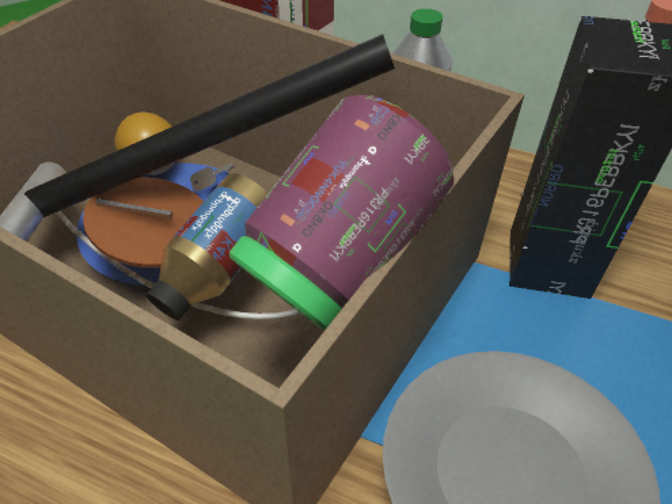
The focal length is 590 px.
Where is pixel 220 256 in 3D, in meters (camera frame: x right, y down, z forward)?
(-0.083, 0.003, 0.424)

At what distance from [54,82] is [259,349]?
1.037 feet

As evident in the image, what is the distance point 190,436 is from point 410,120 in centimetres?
23.4

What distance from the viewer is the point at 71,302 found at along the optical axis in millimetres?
330

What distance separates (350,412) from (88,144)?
41.5cm

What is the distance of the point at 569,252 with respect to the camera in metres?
0.491

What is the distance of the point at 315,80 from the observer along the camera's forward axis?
1.408ft

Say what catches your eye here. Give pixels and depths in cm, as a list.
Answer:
- key (208, 177): 59.9 cm
- hammer (192, 136): 44.8 cm
- box (602, 150): 42.1 cm

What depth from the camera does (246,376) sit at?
27.1 cm

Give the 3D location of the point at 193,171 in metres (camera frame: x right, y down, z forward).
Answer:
(-0.147, -0.081, 0.611)

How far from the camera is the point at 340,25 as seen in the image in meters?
0.943

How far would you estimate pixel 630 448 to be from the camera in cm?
41.0

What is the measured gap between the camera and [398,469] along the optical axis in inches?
15.60

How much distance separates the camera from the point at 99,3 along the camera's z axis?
0.563m
